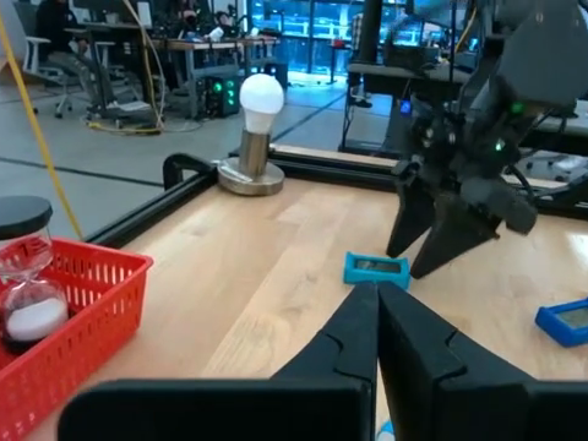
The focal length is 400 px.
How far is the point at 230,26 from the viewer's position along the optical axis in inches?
164.96

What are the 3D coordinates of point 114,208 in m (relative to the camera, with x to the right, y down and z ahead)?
(-1.012, -0.065, 2.368)

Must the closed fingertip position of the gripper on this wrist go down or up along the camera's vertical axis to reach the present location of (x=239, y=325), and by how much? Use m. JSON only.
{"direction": "down", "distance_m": 0.062}

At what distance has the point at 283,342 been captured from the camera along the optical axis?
29.7 cm

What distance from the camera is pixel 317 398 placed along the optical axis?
0.035m

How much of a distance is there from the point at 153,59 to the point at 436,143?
411.1cm

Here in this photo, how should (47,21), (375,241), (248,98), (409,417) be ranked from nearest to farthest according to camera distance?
(409,417) < (375,241) < (248,98) < (47,21)

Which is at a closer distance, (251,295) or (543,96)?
(543,96)

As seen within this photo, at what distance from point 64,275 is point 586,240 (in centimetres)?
55.3

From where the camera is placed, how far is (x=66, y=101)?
4.120 metres

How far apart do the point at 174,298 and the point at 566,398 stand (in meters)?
0.338

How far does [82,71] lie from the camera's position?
378.3 cm

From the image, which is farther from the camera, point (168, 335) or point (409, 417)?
point (168, 335)

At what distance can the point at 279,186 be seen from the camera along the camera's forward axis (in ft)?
1.857

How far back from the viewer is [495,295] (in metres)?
0.351

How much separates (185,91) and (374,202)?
388.2cm

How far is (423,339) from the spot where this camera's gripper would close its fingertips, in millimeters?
39

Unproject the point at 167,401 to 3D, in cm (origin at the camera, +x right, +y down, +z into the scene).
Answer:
(-1.1, 1.6, 3.6)

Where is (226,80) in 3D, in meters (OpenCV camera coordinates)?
(-0.676, -1.424, 4.126)

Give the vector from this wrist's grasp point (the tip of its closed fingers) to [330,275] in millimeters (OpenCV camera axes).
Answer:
(14, 32, 272)

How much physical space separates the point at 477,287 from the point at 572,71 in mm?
202

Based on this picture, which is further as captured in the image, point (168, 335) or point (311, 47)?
point (311, 47)

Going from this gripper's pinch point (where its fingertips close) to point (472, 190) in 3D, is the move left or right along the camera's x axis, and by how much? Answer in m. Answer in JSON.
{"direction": "right", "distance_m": 0.108}

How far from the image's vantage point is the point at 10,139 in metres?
3.466

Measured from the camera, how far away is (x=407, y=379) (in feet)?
0.234

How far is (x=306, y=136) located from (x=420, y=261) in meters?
3.200

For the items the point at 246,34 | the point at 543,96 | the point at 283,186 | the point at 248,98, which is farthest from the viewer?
the point at 246,34
